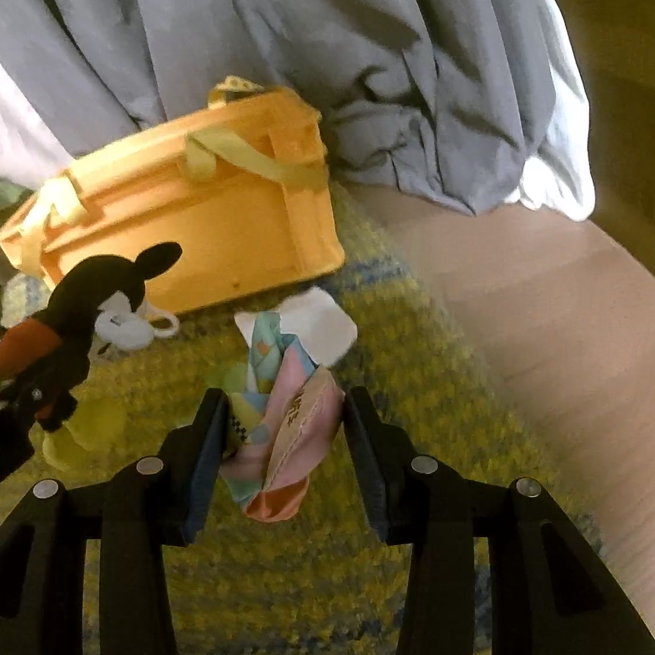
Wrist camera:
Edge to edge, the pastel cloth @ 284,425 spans 3.3 centimetres.
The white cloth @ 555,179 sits 32.4 centimetres from the camera.
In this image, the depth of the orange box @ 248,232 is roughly 28.7 centimetres.
